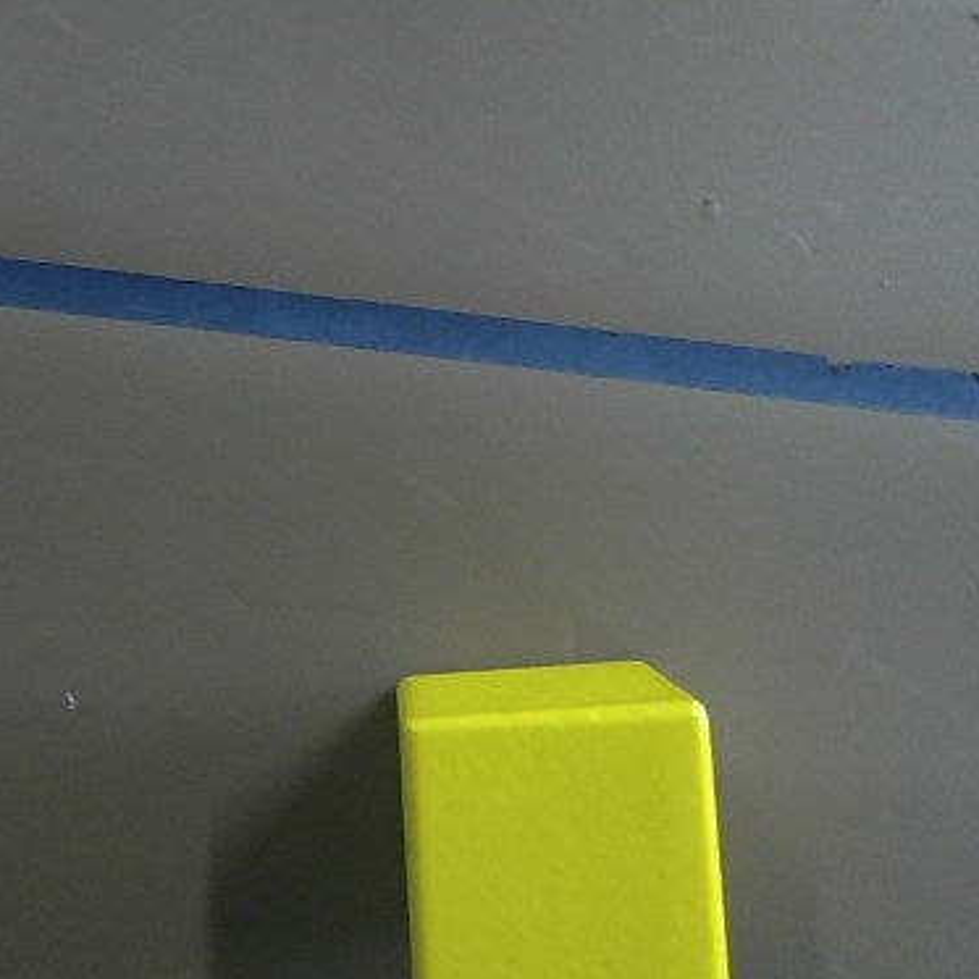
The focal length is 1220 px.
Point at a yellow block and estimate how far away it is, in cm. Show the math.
Position in the image: (557, 783)
Edges: (408, 850), (715, 830)
Span in pixels = √((715 - 408)² + (850 - 830)²) = 308 px
Real span ≈ 4.9 cm
Depth = focal length × real span / span in pixels = 1220 × 4.9 / 308 = 19.4 cm
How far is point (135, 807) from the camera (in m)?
0.238
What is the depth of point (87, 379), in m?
0.246
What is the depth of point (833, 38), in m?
0.259
